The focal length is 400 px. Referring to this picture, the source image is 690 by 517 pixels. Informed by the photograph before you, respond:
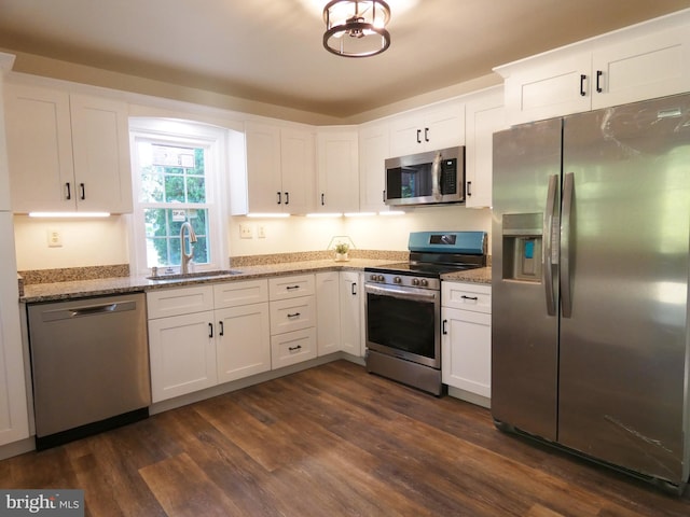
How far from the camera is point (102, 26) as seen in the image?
7.78 feet

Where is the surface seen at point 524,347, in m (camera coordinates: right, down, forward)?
(1.04, 0.51, 2.32)

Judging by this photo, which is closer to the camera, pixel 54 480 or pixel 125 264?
pixel 54 480

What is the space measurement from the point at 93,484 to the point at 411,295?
7.36ft

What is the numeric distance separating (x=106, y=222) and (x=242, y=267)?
1188mm

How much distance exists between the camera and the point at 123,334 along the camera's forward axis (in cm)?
261

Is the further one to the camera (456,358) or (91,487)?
(456,358)

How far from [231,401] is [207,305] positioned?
29.5 inches

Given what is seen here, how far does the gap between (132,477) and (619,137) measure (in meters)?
2.98

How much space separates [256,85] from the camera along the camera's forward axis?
11.3 feet

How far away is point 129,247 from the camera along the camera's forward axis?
315 cm

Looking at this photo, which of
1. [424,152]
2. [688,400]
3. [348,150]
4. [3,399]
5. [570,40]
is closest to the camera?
[688,400]

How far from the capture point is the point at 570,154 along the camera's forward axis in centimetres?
209

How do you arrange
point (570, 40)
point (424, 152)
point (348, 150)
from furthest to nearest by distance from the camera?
point (348, 150) > point (424, 152) > point (570, 40)

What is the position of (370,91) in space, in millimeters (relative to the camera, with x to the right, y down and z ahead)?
(230, -1524, 3648)

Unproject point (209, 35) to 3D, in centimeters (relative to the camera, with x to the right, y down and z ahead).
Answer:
(-84, -139, 250)

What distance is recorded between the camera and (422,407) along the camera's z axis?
2842mm

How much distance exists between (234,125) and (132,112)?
0.81 meters

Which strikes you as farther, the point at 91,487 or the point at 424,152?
the point at 424,152

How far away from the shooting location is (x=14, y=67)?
8.85 feet

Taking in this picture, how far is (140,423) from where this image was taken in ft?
8.83

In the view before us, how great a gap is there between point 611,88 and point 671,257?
37.4 inches

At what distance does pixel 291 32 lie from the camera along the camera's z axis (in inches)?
98.3
